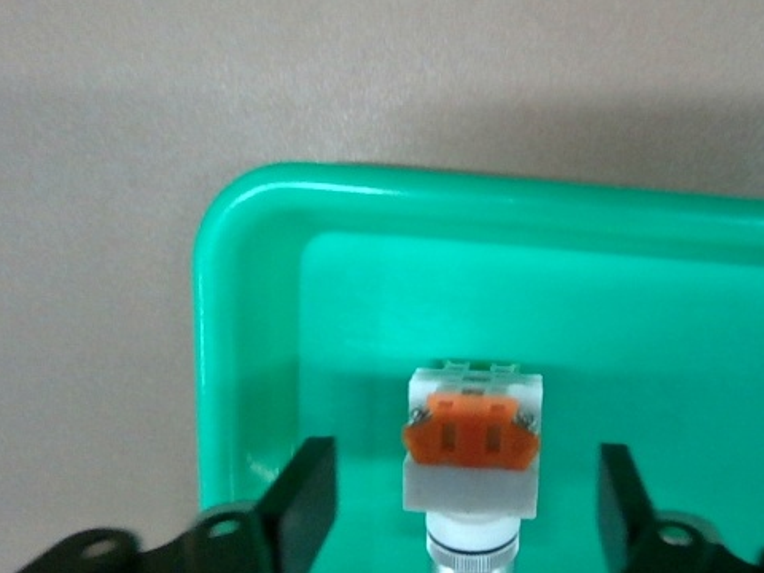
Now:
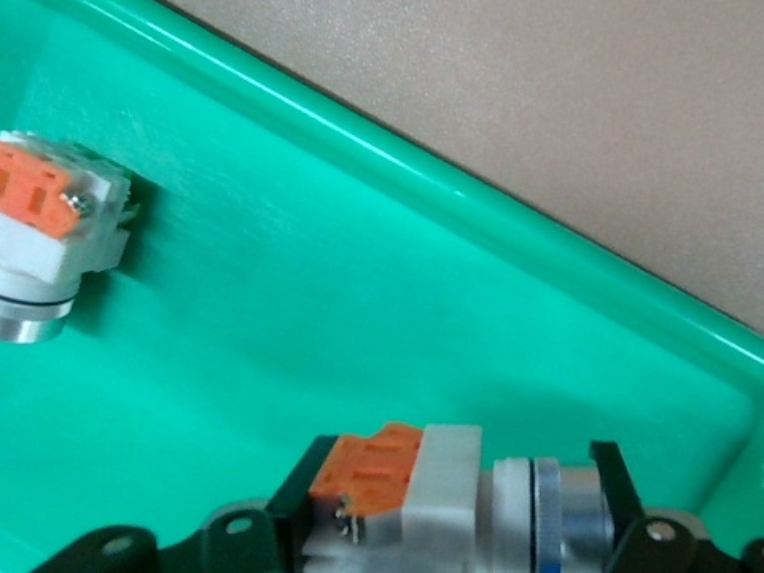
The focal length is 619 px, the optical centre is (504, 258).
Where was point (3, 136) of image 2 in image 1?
[415, 385]
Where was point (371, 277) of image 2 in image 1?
out of view
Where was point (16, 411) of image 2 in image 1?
out of view
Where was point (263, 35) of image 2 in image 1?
[613, 165]
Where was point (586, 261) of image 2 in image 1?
out of view
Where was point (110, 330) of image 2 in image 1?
[547, 530]
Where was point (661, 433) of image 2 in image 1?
out of view
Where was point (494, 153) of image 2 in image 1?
out of view
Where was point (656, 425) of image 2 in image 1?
out of view
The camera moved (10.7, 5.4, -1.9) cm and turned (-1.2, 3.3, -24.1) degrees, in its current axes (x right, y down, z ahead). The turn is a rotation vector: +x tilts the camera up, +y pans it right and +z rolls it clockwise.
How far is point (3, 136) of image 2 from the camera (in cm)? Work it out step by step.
In image 1: (415, 385)
Lens distortion: small
With the camera's turn undone = (415, 385) rotated by (1.2, -3.3, 24.1) degrees = (338, 318)
Disparity in x = 338 - 3 = 335 px
Pixels from centre = 338 - 504 = -166 px
Depth = (focal length * move right - pixels from centre * move ahead) / disparity = (619 * 10.7 - (-166) * (-1.9)) / 335 = (6623.3 - 315.4) / 335 = 6307.9 / 335 = 18.8 cm
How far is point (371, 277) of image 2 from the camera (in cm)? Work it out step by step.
In image 1: out of view, so can't triangulate
Depth by eye ~ 20.6 cm
